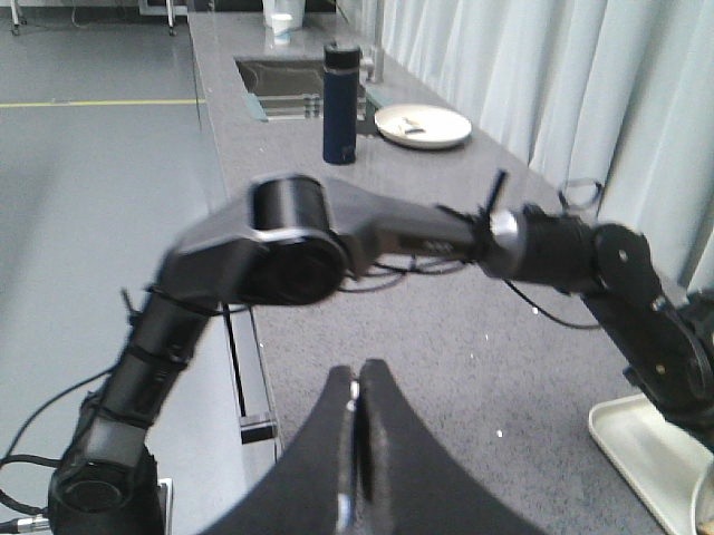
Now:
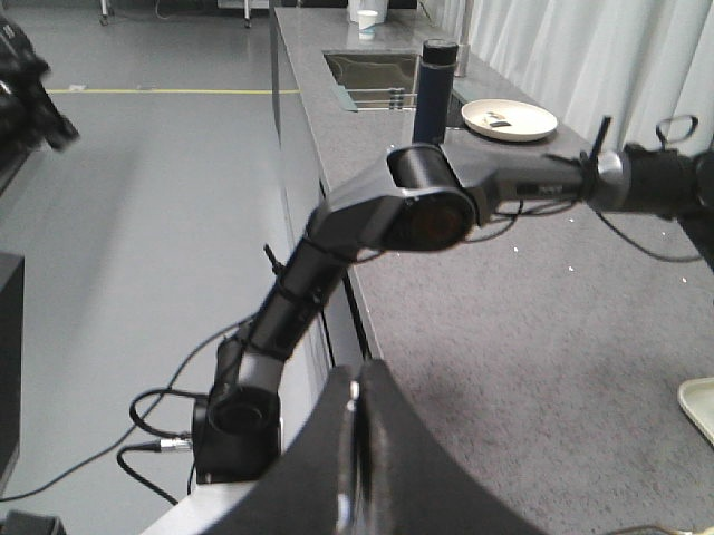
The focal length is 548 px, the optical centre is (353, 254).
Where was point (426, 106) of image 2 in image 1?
[332, 115]
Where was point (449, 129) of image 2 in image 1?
[361, 137]
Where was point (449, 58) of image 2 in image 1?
[351, 63]
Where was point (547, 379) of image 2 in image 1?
[452, 411]
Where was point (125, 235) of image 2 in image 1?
[36, 260]
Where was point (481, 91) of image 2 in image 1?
[398, 97]
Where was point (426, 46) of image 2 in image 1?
[327, 50]
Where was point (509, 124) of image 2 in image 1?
[423, 130]
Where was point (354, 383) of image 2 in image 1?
on the gripper
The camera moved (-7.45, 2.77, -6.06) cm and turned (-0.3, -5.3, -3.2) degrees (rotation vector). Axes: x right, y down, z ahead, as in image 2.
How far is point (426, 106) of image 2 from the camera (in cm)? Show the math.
In image 1: (332, 115)
Lens distortion: small
Without the rotation = (332, 115) rotated by (0.3, 5.3, 3.2) degrees = (391, 112)
Disparity in x = 391 − 426 = -35 px
Pixels from centre = 391 − 353 = 38 px
Depth = (focal length × move right − pixels from centre × move ahead) / disparity = (548 × (-7.45) − 38 × (-6.06)) / (-35) = (-4082.6 − (-230.28)) / (-35) = -3852.32 / (-35) = 110.1 cm
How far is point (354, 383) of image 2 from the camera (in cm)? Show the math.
In image 1: it moves with the camera, so can't triangulate
Depth ≈ 10.1 cm
